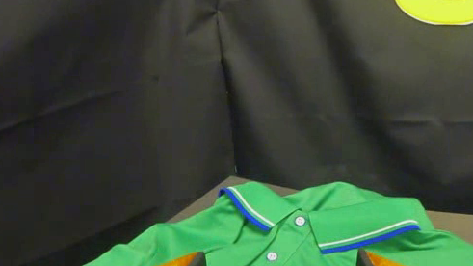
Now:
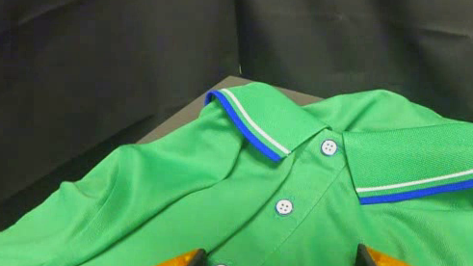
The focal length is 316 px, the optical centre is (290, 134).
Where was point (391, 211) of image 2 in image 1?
[342, 256]
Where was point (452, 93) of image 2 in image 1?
[423, 173]
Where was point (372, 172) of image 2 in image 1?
[327, 234]
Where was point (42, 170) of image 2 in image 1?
[59, 243]
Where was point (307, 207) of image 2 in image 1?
[287, 256]
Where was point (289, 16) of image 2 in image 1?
[275, 117]
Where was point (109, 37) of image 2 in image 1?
[122, 134]
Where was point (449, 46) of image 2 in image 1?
[416, 132]
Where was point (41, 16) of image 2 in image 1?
[64, 110]
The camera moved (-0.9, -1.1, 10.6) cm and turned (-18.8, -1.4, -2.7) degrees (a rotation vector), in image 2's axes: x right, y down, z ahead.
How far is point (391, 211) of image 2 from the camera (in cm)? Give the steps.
Match in image 1: (342, 256)
Lens distortion: too large to triangulate
Estimated depth ≈ 16.3 cm
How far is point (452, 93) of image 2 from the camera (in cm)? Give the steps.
Match in image 1: (423, 173)
Lens distortion: too large to triangulate
Estimated depth ≈ 70.7 cm
